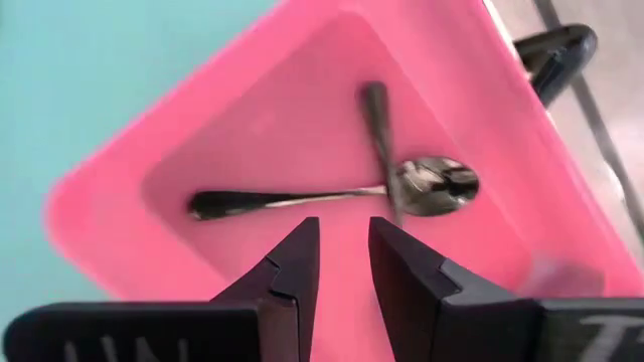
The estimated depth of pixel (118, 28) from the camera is 0.168 meters.
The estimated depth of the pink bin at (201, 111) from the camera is 0.178 meters.
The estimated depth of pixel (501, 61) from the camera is 0.156 meters.
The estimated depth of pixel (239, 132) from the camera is 0.183 meters.
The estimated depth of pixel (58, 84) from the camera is 0.163 meters.
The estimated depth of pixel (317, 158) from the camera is 0.197 meters.
